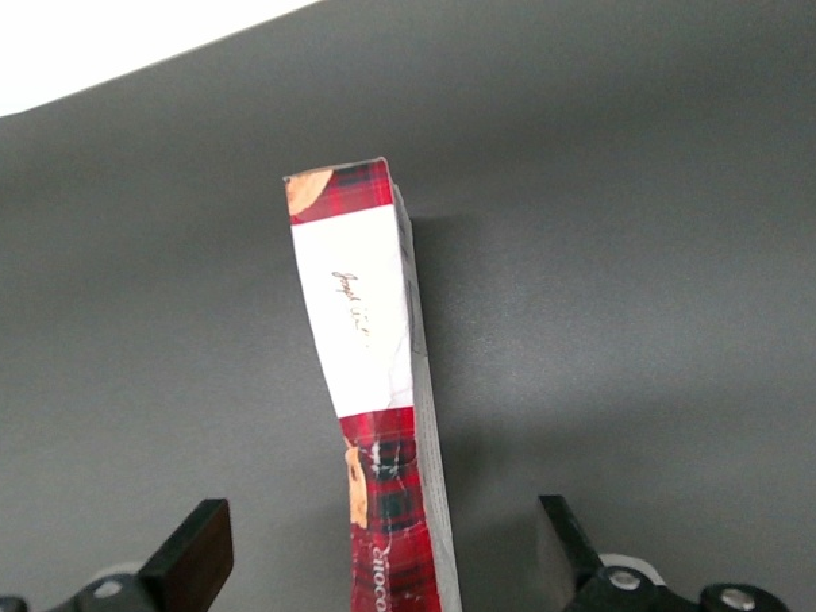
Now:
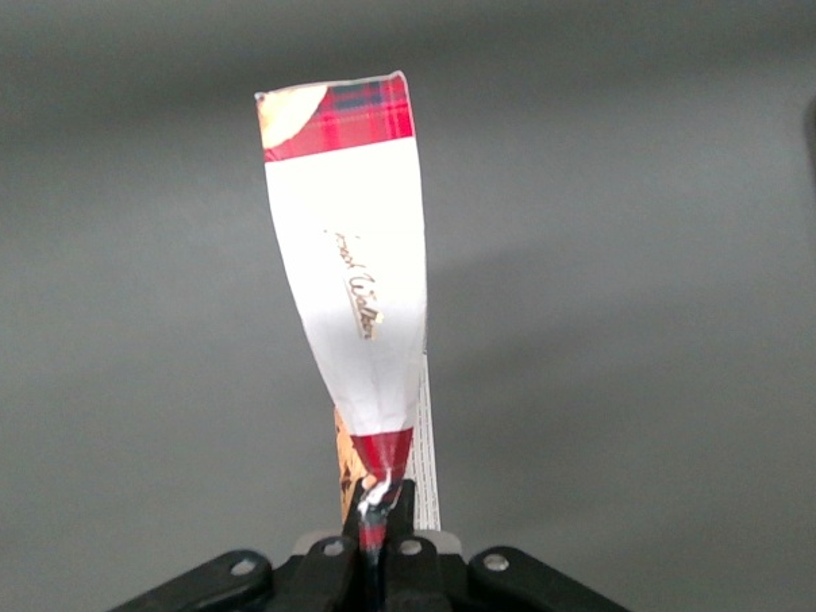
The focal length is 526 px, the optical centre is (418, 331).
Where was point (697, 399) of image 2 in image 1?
out of view
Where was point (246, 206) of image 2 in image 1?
[535, 363]
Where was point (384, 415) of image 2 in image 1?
moved
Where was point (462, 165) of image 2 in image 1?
out of view
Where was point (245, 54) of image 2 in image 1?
[529, 102]
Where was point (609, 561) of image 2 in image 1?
out of view
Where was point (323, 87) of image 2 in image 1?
moved
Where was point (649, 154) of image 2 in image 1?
out of view
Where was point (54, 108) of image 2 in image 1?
[223, 221]
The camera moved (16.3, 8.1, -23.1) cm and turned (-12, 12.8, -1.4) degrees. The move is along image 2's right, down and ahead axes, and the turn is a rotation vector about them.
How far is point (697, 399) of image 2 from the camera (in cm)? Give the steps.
In image 1: out of view, so can't triangulate
Depth by eye ≈ 55.0 cm
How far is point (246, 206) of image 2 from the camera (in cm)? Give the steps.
In image 1: (535, 363)
Lens distortion: small
Without the rotation = (535, 363) rotated by (12, -12.8, 1.4) degrees = (416, 254)
Parallax in x = 416 - 246 = 170 px
Pixels from centre = 416 - 418 = -2 px
Depth = (focal length · move right - pixels from centre · move ahead) / parallax = (526 · 16.3 - (-2) · (-23.1)) / 170 = (8573.8 - 46.2) / 170 = 8527.6 / 170 = 50.2 cm
